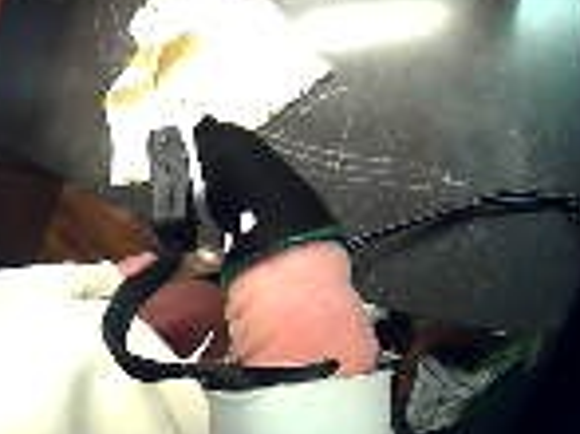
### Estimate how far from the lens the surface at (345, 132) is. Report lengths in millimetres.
311 millimetres

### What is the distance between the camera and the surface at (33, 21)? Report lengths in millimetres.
578 millimetres

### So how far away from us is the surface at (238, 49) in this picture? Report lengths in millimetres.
347 millimetres

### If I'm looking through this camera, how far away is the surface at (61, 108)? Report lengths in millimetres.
568 millimetres

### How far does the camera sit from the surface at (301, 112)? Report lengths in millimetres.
328 millimetres

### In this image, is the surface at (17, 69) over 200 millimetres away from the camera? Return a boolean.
true

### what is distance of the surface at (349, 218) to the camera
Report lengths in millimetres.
313 millimetres

